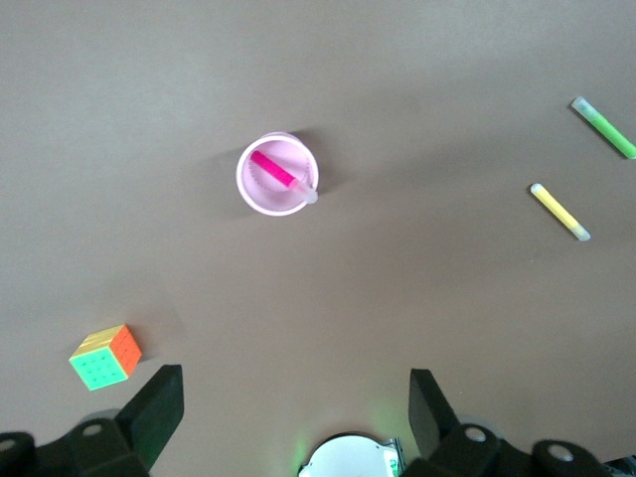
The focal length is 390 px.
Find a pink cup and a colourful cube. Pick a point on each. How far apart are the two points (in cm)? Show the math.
Pink cup: at (261, 191), depth ≈ 50.7 cm
Colourful cube: at (104, 360), depth ≈ 54.0 cm
Offset in the image plane ≈ 32.6 cm
Depth offset = 54.0 − 50.7 = 3.3 cm
Distance = √(offset in the image plane² + depth offset²) = √(32.6² + 3.3²) = 32.8 cm
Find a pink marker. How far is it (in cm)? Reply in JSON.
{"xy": [259, 158], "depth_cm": 48.6}
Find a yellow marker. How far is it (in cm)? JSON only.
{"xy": [538, 189], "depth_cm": 55.5}
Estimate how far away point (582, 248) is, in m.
0.605
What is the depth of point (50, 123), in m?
0.479
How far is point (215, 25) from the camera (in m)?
0.457
